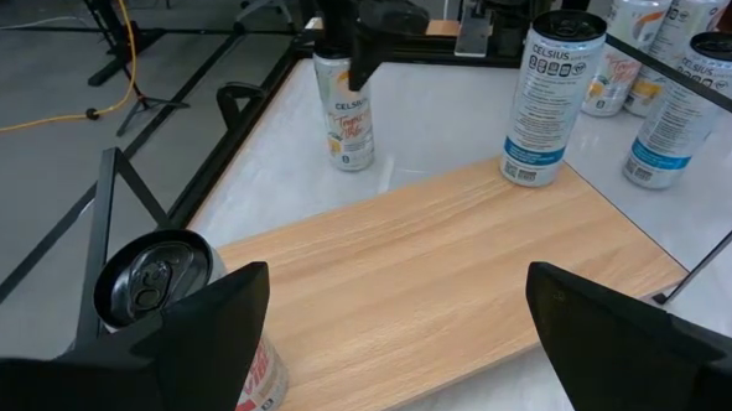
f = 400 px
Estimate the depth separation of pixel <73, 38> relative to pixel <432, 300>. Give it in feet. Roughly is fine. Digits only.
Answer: 9
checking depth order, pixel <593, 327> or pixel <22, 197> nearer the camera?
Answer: pixel <593, 327>
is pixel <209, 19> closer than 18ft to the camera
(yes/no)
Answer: yes
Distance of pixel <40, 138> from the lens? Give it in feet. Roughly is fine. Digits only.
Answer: 7
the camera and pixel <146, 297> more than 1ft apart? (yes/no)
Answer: no
